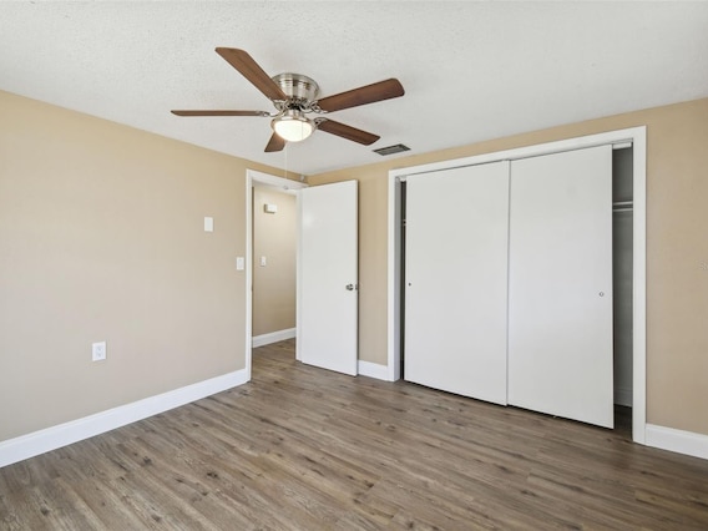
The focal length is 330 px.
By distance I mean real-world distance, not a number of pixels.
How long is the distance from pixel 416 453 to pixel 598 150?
255cm

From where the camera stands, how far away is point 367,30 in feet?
5.02

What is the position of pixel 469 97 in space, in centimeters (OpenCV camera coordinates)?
(74, -108, 218)

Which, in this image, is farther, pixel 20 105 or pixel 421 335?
pixel 421 335

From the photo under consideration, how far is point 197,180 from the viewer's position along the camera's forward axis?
3024 millimetres

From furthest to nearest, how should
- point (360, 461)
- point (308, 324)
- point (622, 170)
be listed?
point (308, 324) > point (622, 170) > point (360, 461)

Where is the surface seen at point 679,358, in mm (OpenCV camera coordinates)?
(2150, 615, 2279)

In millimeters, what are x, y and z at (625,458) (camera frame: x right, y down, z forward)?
(1740, 1241, 2207)

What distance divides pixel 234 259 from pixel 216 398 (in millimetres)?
1323

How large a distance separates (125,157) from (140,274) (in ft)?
3.02

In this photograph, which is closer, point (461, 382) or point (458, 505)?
point (458, 505)

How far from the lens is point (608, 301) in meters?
2.53

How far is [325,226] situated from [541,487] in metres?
2.97

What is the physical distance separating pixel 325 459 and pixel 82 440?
5.70 feet

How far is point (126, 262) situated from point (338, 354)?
2.29 m

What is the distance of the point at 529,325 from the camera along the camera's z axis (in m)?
2.82

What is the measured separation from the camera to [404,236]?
12.1 feet

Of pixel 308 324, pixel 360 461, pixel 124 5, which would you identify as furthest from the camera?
pixel 308 324

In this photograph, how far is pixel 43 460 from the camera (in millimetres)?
2066

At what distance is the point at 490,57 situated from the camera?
5.75 ft

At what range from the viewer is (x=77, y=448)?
221cm

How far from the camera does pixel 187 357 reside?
9.75 ft

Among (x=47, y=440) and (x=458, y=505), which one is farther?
(x=47, y=440)
